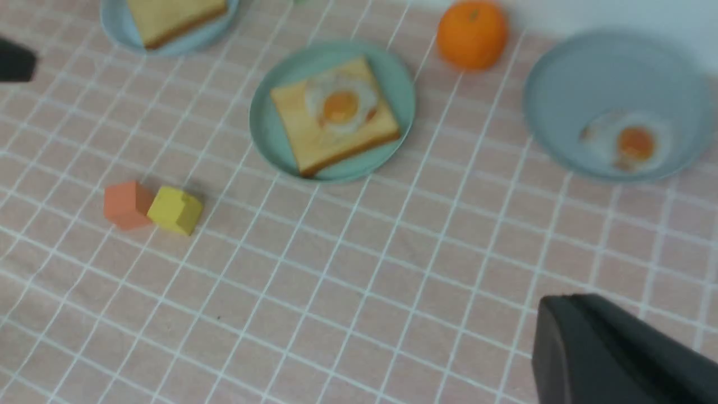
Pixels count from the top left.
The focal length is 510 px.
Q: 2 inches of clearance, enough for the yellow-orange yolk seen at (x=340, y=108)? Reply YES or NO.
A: YES.
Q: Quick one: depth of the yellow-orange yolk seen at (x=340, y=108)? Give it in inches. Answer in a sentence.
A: The photo places the yellow-orange yolk seen at (x=340, y=108) at a depth of 21.9 inches.
